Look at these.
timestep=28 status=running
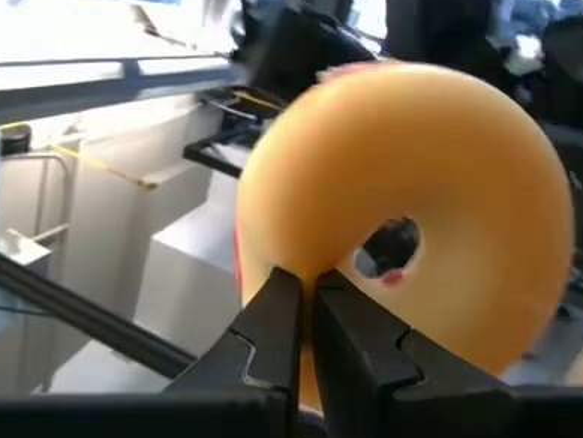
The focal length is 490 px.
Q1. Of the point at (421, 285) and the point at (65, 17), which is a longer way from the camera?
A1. point at (65, 17)

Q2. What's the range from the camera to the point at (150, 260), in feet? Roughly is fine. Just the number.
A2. 15

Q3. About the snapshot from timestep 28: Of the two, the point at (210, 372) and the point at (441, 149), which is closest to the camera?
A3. point at (210, 372)

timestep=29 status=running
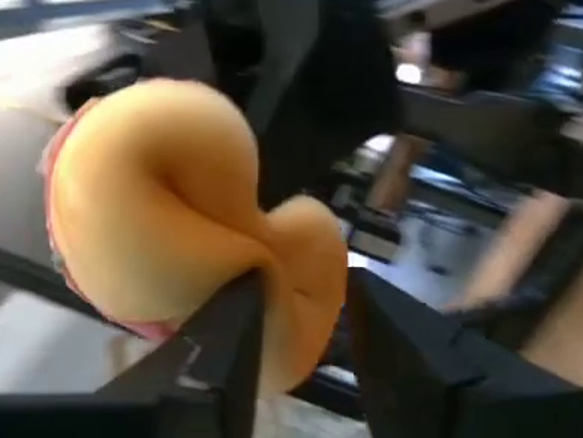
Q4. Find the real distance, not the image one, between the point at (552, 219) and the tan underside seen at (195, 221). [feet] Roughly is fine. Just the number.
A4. 2

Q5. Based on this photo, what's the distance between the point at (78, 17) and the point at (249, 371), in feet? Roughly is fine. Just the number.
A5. 8

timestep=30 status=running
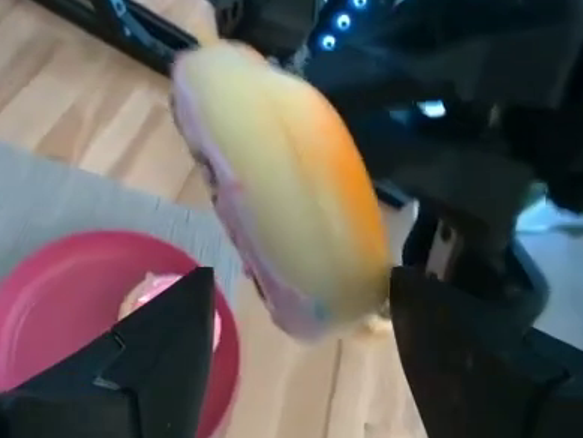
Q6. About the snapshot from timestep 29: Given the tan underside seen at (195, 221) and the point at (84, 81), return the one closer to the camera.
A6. tan underside seen at (195, 221)

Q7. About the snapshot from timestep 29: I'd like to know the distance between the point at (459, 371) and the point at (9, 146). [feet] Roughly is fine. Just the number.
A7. 13

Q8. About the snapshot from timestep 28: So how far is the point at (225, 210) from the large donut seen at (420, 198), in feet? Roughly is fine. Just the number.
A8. 17

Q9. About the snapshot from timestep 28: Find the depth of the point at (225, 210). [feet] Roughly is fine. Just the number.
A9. 17

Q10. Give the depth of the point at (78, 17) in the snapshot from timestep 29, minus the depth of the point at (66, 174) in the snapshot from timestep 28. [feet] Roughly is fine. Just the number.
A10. -4

